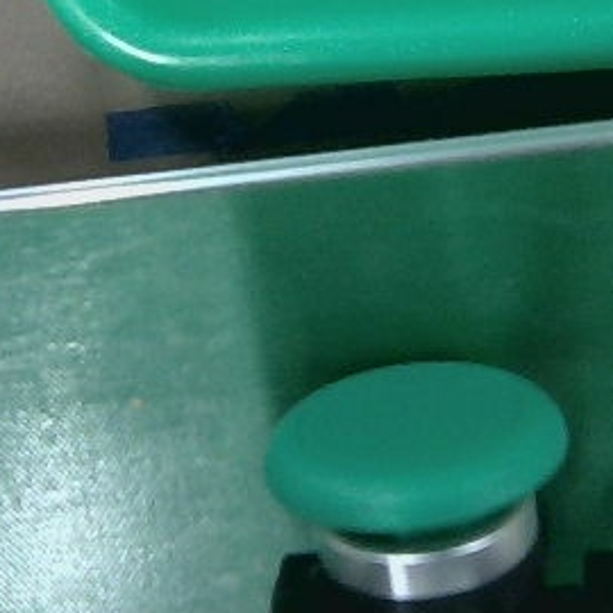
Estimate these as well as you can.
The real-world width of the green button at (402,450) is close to 38mm.
